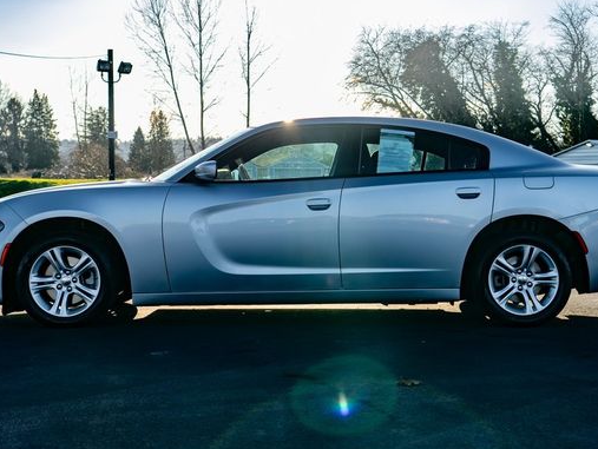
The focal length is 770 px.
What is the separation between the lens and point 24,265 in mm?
6122

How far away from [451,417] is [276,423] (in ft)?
2.77

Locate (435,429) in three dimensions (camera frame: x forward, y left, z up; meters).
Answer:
(3.55, -0.63, -0.94)

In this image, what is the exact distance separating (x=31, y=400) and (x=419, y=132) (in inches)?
141

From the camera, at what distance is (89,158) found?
72.6 metres

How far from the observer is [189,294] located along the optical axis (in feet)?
19.5

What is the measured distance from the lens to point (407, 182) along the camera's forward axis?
5.98 metres

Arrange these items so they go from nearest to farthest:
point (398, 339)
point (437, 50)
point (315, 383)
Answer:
point (315, 383), point (398, 339), point (437, 50)

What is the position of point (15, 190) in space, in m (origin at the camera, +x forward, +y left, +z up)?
(37.34, 13.61, 1.65)

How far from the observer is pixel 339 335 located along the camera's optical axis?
19.3ft

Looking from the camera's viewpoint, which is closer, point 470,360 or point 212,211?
point 470,360

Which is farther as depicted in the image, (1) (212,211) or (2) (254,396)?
(1) (212,211)

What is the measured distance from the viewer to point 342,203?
588cm

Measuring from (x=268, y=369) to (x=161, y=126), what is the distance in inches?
1924

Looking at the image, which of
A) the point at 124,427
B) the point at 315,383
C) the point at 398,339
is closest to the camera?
the point at 124,427

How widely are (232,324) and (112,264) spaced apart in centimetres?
110

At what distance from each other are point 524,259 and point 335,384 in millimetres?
2395

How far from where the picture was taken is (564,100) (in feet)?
184

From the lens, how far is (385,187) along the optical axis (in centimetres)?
594

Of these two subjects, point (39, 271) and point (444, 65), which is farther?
point (444, 65)

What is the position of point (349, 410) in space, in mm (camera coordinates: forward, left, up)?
(3850, -253, -928)

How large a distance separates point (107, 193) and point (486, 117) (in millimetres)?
53644

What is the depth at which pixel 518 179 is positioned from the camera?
19.8 ft
